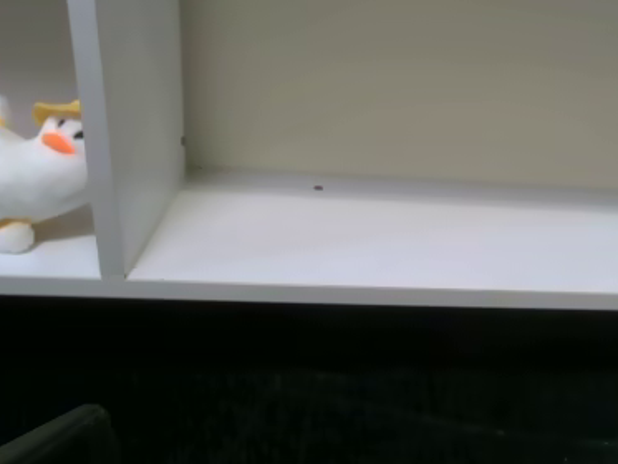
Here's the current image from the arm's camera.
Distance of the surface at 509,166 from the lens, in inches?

19.4 in

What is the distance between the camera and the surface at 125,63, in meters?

0.321 m

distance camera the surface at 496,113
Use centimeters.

47.0 cm

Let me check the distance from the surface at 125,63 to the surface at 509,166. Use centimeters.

33.8 cm

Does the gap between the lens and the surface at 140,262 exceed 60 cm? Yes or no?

no

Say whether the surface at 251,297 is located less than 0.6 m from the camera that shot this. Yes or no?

yes

